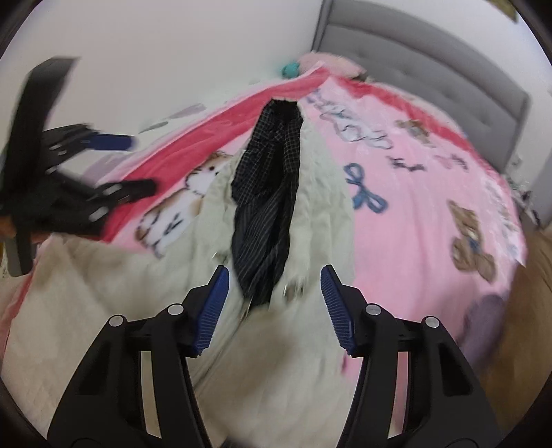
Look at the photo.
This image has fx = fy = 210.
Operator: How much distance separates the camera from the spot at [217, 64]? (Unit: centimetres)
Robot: ~66.2 centimetres
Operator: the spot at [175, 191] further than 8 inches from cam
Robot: Yes
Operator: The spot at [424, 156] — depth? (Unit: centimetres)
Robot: ~53.1 centimetres
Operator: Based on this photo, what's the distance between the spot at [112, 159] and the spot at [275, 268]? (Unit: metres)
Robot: ~0.559 metres
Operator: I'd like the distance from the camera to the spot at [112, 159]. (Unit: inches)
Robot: ~17.7 inches
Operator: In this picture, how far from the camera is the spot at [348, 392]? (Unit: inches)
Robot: ~5.9 inches
